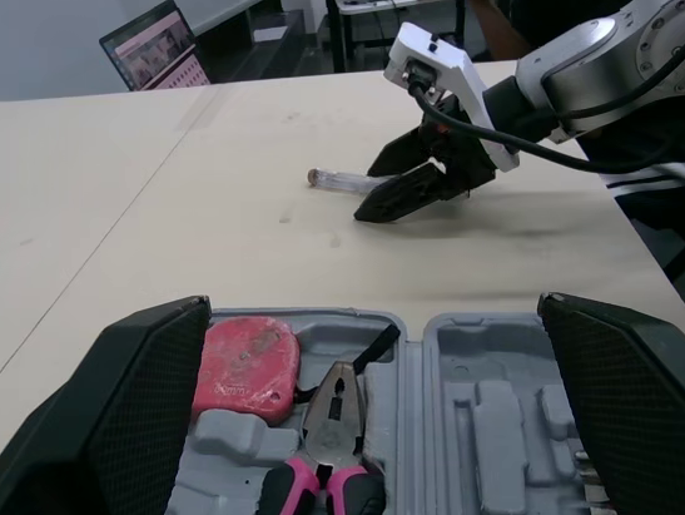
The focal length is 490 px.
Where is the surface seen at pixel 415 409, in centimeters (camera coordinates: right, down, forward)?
(3.3, 7.0, 22.6)

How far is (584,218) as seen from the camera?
34.1 cm

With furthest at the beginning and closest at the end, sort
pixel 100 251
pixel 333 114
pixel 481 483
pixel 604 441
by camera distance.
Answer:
pixel 333 114 → pixel 100 251 → pixel 481 483 → pixel 604 441

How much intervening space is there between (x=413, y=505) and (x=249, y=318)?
0.14 m

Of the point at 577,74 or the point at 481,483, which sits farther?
the point at 577,74

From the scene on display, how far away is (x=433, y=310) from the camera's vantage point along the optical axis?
11.55 inches

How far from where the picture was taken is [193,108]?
642 millimetres

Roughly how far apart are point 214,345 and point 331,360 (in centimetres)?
6.6

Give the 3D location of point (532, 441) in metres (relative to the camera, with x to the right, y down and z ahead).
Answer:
(0.081, 0.078, 0.207)

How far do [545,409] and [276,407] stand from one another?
12.4cm

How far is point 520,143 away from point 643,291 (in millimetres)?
113

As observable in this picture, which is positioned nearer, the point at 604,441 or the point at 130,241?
the point at 604,441

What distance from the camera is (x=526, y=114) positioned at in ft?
1.03

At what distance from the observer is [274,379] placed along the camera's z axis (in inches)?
9.57

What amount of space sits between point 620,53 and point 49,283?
1.361ft

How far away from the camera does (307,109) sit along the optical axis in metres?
0.58

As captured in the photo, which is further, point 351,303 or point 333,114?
point 333,114

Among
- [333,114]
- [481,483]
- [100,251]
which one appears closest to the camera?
[481,483]

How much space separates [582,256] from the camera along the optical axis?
31.5 centimetres

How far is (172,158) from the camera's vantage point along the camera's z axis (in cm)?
52.5

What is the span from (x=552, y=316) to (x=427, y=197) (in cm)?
26.7

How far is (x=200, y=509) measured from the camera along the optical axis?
203mm

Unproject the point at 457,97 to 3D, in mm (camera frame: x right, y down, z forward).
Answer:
(72, -101, 313)
